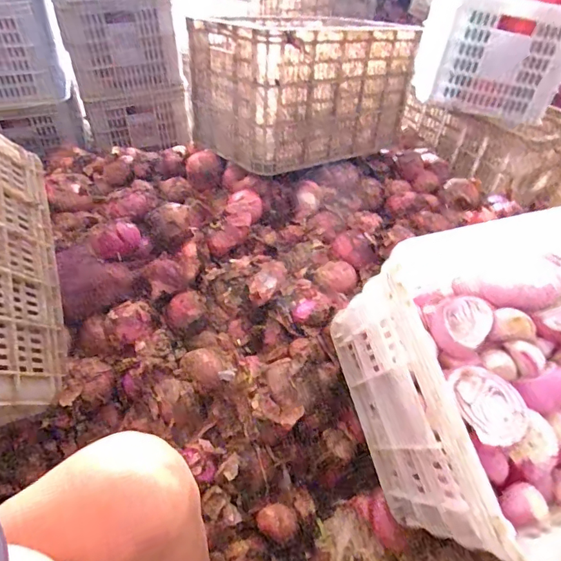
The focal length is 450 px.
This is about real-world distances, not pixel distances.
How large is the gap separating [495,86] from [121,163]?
102.7cm

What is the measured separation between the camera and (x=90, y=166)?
47.80 inches

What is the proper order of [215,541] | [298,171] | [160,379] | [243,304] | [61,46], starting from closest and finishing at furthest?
[215,541] → [160,379] → [243,304] → [298,171] → [61,46]

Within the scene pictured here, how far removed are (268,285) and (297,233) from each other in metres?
0.187

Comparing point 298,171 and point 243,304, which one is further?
point 298,171

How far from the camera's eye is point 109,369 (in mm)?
779

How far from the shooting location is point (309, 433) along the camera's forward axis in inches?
30.22

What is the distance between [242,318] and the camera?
2.826ft

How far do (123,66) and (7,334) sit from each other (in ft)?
3.736

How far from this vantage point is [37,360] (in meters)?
0.714

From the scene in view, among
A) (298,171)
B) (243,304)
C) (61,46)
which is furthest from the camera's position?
(61,46)

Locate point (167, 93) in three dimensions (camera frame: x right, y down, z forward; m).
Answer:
(-0.383, -0.635, 1.512)

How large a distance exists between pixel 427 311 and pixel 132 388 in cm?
49.5

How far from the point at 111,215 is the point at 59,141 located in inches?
28.60

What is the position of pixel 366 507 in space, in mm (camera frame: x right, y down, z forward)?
(136, 357, 720)

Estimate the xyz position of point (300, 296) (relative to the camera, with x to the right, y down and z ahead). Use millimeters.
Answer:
(38, 31, 851)

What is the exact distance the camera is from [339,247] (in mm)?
948

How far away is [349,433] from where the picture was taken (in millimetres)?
788

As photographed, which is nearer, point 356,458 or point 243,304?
point 356,458

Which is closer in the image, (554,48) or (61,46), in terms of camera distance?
(554,48)

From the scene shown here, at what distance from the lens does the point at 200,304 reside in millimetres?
846

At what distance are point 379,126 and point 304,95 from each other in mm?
272

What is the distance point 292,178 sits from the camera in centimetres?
112.5
